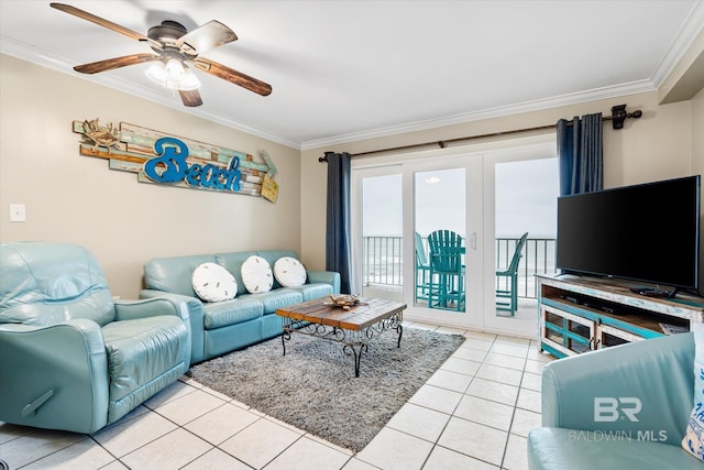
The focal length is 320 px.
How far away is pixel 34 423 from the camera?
171cm

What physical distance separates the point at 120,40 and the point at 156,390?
2.38 metres

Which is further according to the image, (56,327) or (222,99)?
(222,99)

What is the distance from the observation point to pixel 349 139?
14.5ft

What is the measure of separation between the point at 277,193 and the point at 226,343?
7.45 feet

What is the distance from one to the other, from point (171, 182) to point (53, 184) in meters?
0.90

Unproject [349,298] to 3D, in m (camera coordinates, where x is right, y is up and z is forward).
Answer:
(-0.03, -0.58, 2.92)

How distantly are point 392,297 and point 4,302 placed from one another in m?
3.56

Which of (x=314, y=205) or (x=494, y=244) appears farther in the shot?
(x=314, y=205)

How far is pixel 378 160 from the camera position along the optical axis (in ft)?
13.8

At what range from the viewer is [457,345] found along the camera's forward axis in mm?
3123

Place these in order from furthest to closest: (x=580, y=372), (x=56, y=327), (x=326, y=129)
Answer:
(x=326, y=129)
(x=56, y=327)
(x=580, y=372)

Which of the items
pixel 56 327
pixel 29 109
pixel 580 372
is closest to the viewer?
pixel 580 372

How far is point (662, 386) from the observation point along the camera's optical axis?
1.15m

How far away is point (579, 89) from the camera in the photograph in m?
2.95

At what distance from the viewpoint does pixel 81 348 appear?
163cm

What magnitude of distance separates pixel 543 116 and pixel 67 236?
444cm

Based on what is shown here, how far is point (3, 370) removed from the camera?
173 centimetres

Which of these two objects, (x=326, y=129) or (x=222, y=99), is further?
(x=326, y=129)

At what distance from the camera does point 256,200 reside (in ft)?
13.7

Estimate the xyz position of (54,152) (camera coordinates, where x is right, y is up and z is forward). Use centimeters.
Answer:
(-231, 64, 248)

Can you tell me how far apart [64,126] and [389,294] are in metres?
3.70

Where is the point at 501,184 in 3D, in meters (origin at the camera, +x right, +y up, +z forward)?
(1.64, 0.56, 3.51)
